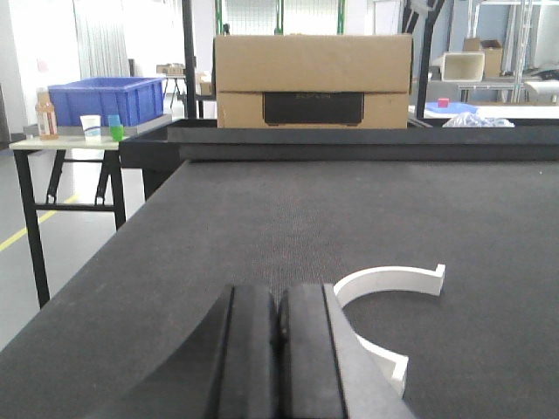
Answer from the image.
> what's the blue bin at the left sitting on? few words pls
a table with black legs
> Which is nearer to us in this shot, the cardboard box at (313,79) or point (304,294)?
point (304,294)
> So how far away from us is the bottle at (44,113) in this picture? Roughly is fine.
148 cm
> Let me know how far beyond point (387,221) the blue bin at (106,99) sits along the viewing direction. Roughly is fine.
92 cm
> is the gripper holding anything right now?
No, the gripper isn't holding anything.
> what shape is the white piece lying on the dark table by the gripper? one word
Curved
